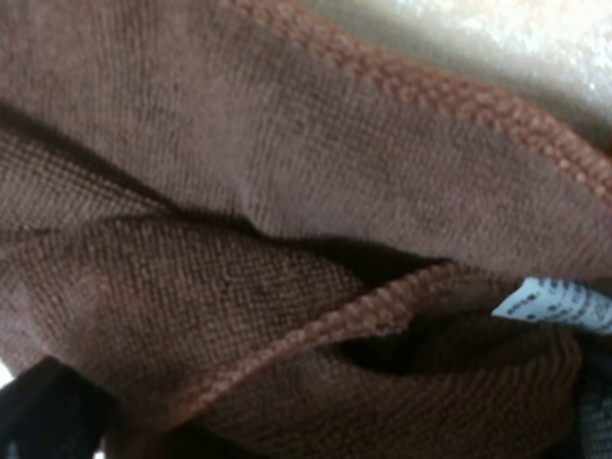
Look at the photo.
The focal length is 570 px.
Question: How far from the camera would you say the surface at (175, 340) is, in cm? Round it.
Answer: 9 cm, roughly.

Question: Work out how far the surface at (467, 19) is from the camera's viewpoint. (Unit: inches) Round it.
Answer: That's 4 in.

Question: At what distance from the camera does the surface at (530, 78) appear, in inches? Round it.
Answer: Roughly 4 in from the viewpoint.

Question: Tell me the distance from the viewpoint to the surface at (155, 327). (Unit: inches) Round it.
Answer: Roughly 3 in.

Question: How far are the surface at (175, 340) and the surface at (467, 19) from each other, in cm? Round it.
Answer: Approximately 7 cm.

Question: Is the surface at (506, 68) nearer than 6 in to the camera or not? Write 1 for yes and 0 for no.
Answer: 1

